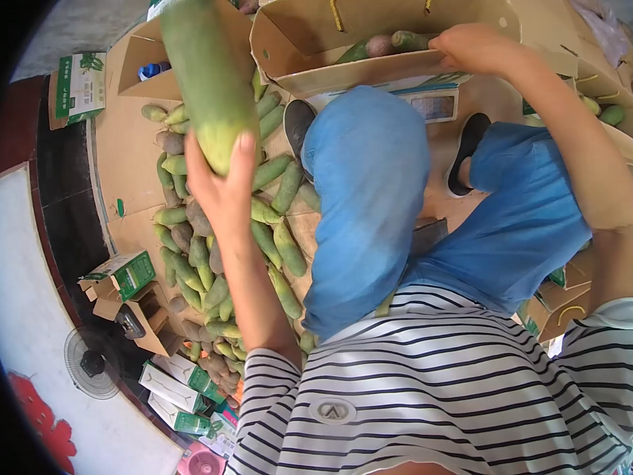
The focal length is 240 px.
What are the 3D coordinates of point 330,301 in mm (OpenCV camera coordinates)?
(18, 89, 332)

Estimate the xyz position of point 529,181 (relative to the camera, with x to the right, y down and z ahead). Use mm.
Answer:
(266, -72, 213)

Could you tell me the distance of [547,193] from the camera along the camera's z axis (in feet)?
0.608

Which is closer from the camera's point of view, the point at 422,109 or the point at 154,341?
the point at 422,109

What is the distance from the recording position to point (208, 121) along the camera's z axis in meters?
0.170

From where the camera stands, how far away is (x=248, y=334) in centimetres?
30.7

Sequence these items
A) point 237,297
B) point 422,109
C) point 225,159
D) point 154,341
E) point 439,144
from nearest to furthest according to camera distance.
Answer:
1. point 225,159
2. point 237,297
3. point 422,109
4. point 439,144
5. point 154,341

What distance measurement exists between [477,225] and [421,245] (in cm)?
17.5

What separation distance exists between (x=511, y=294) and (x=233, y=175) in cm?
40.2

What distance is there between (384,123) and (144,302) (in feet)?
4.183

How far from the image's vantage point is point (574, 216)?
6.11 inches

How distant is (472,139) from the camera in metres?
0.462

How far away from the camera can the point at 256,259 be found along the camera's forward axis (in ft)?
0.895

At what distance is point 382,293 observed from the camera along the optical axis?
322 mm

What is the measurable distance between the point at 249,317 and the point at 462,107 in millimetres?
683

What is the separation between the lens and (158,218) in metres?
0.825

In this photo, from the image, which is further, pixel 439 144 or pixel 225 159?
pixel 439 144

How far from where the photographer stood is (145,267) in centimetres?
97.6

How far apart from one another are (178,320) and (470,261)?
51.19 inches

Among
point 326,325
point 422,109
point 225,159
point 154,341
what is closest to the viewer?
point 225,159

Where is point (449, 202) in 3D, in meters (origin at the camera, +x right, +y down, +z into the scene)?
(0.372, -0.100, 0.609)

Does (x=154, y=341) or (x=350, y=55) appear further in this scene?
(x=154, y=341)

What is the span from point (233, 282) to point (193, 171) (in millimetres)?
130
